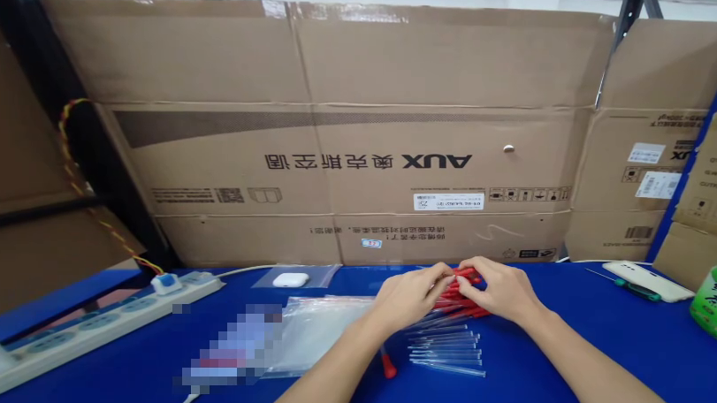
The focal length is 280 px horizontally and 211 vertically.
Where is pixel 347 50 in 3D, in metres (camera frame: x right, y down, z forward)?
(-0.010, -0.314, 0.490)

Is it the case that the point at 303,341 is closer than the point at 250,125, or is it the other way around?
the point at 303,341

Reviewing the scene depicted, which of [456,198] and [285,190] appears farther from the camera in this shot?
[285,190]

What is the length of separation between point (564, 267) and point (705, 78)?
22.06 inches

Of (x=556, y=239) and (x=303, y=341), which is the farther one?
(x=556, y=239)

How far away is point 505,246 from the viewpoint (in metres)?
0.58

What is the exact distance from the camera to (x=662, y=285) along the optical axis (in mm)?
417

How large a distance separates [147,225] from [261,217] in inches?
9.58

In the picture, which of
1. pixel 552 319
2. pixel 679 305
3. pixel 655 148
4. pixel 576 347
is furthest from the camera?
pixel 655 148

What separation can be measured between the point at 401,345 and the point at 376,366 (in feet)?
0.16

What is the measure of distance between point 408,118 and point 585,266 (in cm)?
58.4

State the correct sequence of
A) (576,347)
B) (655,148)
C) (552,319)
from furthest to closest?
1. (655,148)
2. (552,319)
3. (576,347)

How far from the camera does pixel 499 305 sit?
0.35m

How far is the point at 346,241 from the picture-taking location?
0.67m

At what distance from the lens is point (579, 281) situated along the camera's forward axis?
1.581 ft

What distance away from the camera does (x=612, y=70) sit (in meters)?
0.42

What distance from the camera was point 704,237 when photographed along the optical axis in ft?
1.23

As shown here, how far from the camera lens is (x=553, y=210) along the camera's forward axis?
0.52 metres

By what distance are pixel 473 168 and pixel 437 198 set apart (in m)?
0.11

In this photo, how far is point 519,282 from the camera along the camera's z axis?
0.35 metres

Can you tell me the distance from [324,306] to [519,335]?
0.33 metres

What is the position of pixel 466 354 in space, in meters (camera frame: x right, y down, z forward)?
(0.147, 0.286, 0.358)

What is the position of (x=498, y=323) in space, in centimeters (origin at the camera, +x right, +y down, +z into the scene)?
(21.9, 26.2, 40.0)
